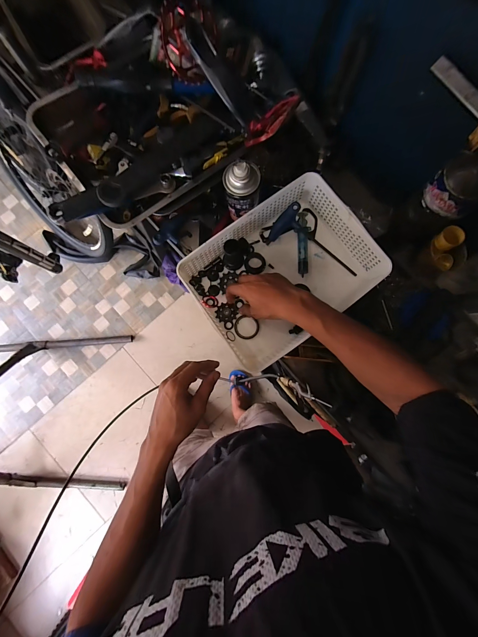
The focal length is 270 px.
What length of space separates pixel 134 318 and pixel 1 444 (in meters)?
0.902

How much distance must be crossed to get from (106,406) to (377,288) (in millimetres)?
1379

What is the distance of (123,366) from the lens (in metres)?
1.405

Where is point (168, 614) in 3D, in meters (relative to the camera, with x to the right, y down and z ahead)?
(-0.055, 0.228, 0.206)

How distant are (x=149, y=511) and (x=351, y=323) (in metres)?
0.383

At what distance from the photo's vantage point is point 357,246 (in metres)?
0.528

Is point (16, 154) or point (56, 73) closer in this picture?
point (56, 73)

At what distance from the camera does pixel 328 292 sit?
1.815 ft

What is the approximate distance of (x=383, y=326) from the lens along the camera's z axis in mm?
577

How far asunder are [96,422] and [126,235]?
98.3 cm

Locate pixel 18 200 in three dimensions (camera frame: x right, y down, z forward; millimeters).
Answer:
(-1201, -642, 1457)

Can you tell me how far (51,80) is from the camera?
0.625 m

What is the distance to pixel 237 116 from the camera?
0.530m

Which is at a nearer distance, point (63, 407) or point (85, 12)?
point (85, 12)

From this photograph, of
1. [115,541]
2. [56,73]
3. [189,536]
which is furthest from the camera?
[56,73]

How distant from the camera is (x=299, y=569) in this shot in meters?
0.203

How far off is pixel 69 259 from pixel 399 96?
1561mm

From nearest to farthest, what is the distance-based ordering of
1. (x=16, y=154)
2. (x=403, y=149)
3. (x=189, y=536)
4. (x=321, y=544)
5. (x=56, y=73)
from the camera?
(x=321, y=544), (x=189, y=536), (x=403, y=149), (x=56, y=73), (x=16, y=154)

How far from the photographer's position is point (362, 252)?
52.4 centimetres

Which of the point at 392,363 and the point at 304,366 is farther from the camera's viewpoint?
the point at 304,366

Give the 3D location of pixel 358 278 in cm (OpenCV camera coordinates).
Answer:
(24.7, -8.3, 55.2)

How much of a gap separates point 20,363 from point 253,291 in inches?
58.04

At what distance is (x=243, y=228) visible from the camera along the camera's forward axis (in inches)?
20.76
